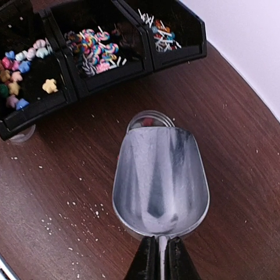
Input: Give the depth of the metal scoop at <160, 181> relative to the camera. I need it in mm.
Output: about 122mm
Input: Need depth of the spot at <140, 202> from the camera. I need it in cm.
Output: about 11.2cm
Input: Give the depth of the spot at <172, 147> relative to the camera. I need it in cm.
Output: about 13.7cm
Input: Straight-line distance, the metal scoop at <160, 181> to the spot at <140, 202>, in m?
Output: about 0.019m
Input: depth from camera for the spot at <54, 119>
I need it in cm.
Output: about 33.8cm
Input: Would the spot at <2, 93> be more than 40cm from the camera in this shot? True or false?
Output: false
